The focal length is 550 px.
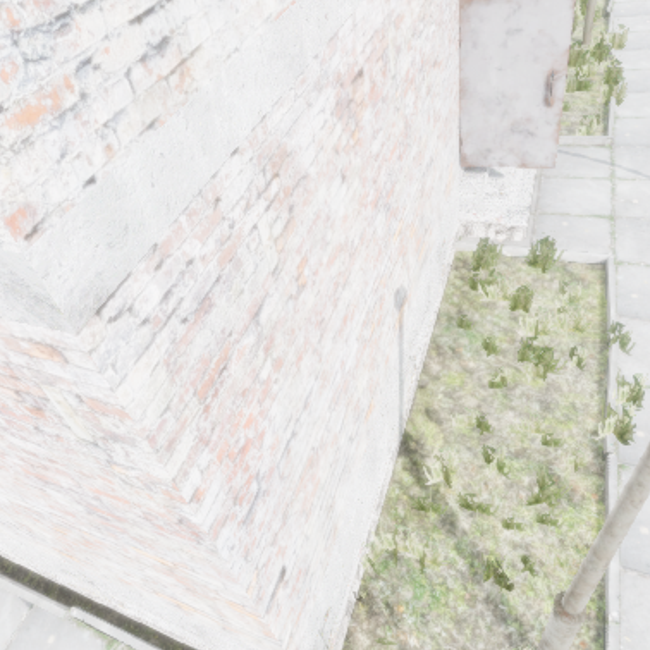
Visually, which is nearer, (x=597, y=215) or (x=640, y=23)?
(x=597, y=215)

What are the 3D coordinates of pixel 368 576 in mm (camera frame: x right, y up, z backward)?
(370, -2259, -5307)

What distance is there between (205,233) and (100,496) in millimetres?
1465

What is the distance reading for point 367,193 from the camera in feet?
12.7

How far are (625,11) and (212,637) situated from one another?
15494mm

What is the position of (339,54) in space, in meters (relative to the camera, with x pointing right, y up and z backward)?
(0.08, 1.55, -3.02)

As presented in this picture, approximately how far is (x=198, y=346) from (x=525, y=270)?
21.2ft

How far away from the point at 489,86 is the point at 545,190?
2762 millimetres

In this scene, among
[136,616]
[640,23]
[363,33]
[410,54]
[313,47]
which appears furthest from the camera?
[640,23]

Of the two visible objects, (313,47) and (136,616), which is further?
(136,616)

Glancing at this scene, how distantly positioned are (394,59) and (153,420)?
3.34 meters

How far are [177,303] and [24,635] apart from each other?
513 centimetres

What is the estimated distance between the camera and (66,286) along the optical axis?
4.78ft

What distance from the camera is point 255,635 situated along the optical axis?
11.9 feet

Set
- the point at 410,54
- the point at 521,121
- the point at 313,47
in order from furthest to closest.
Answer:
the point at 521,121, the point at 410,54, the point at 313,47

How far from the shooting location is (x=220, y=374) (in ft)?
7.64

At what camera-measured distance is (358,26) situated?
324cm

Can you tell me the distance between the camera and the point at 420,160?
529 cm

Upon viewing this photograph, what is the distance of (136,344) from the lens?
5.84 feet

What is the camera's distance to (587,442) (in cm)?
589

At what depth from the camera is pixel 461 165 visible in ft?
24.7

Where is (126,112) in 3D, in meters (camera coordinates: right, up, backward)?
(-0.60, 0.64, -1.55)

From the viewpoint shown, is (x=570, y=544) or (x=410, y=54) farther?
(x=570, y=544)
